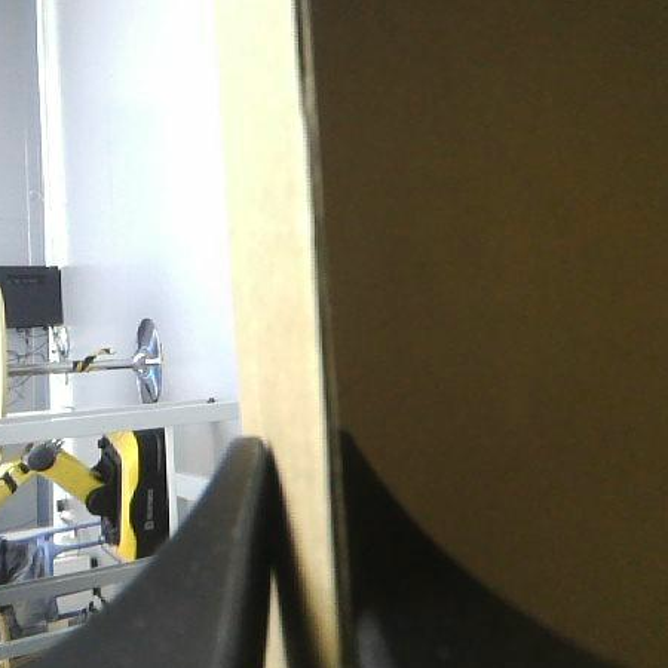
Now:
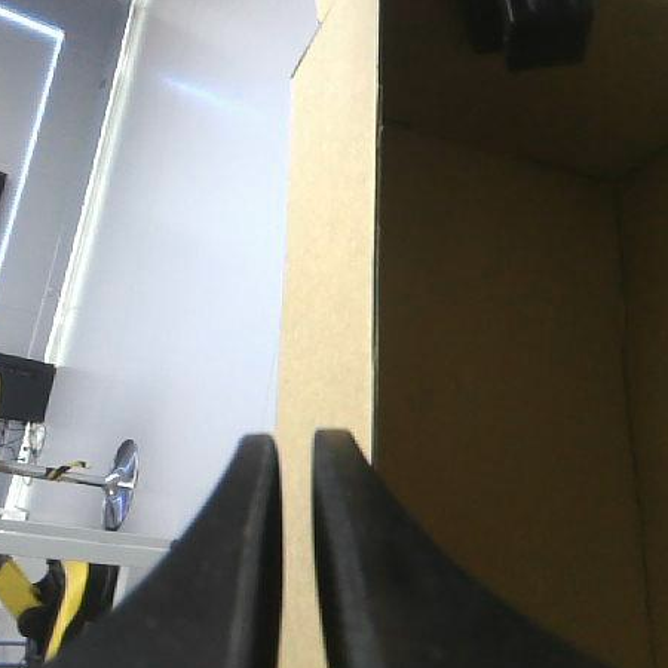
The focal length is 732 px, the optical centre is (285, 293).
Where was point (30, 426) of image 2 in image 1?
[52, 330]
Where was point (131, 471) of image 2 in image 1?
[155, 347]
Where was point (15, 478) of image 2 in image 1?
[51, 380]
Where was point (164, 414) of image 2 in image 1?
[172, 286]
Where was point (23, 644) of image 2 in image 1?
[99, 523]
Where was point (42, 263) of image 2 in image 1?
[16, 167]
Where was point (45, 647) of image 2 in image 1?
[118, 520]
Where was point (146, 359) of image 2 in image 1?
[141, 238]
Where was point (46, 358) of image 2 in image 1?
[48, 261]
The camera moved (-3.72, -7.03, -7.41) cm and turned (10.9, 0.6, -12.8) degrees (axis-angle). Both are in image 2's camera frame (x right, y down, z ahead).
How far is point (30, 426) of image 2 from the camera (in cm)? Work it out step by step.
Same point in image 1: (52, 330)
Lens distortion: small
Corrected for the turn = (52, 330) rotated by (-10.9, -0.6, 12.8) degrees = (20, 416)
Shift in x = 20 − 30 = -10 px
Pixels from centre = 20 − 285 = -265 px
Depth = (focal length × move right − pixels from centre × move ahead) ÷ shift = (732 × (-3.72) − (-265) × (-7.41)) ÷ (-10) = (-2723.04 − 1963.65) ÷ (-10) = -4686.69 ÷ (-10) = 468.7 cm
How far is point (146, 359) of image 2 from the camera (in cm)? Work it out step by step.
Same point in image 1: (141, 238)
Lens distortion: small
Corrected for the turn = (141, 238) rotated by (-10.9, -0.6, 12.8) degrees = (133, 345)
Shift in y = 345 − 359 = -14 px
Pixels from centre = 345 − 293 = 52 px
Depth = (focal length × move down − pixels from centre × move ahead) ÷ shift = (732 × (-7.03) − 52 × (-7.41)) ÷ (-14) = (-5145.96 − (-385.32)) ÷ (-14) = -4760.64 ÷ (-14) = 340.0 cm
